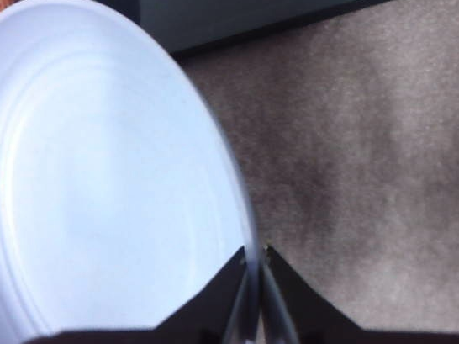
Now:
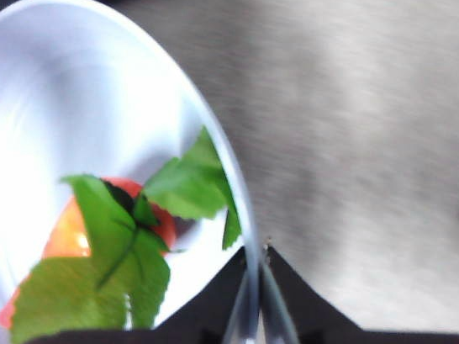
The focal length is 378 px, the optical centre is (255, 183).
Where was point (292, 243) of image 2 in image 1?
[350, 299]
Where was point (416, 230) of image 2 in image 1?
out of view
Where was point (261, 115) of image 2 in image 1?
[329, 172]
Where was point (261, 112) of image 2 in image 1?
[328, 168]
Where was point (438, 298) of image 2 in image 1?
out of view
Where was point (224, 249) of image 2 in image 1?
hidden
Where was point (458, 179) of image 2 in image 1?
out of view
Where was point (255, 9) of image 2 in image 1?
[332, 74]
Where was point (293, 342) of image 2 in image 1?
on the gripper
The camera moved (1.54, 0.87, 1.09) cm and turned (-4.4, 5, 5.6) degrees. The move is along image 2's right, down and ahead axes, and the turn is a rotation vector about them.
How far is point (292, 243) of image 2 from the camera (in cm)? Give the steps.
Match in image 1: (350, 299)
Lens distortion: small
Without the rotation = (350, 299) rotated by (4.4, -5, -5.6) degrees = (323, 258)
Shift in x = 323 - 292 = 31 px
Pixels from centre = 323 - 255 = 68 px
Depth = (focal length * move right - pixels from centre * move ahead) / shift = (378 * 1.54 - 68 * 1.09) / 31 = (582.12 - 74.12) / 31 = 508 / 31 = 16.4 cm
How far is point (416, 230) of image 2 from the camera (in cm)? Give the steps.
Match in image 1: out of view, so can't triangulate
Depth ~ 14.5 cm
